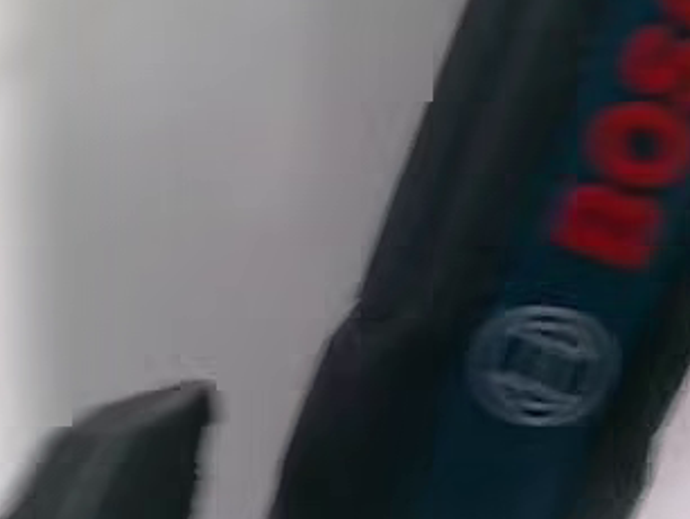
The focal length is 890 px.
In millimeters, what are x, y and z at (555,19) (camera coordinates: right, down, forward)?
(18, -20, 74)

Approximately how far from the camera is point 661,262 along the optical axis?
2.97 inches

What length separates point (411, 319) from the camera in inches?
3.17

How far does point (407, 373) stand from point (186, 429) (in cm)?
3.0

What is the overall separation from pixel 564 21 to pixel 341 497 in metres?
0.05

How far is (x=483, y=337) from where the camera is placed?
0.08 meters

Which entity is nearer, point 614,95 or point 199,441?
point 614,95

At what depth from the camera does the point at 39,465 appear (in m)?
0.08

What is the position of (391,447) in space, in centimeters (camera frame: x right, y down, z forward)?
(0.4, 1.8, 8.1)

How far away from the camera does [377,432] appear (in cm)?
8.2

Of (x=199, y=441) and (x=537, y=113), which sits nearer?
(x=537, y=113)

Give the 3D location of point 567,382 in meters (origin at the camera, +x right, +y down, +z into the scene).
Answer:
(0.020, 0.011, 0.076)

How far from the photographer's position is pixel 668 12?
0.08 m

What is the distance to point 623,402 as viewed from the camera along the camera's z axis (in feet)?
0.25

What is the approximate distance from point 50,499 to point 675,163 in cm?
6.1

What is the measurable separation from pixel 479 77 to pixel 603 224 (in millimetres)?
17

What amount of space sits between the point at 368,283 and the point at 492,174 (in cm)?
1.8

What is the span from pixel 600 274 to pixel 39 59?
8.3 cm

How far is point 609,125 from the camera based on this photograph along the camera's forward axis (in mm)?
74

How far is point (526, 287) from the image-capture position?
7.5 cm
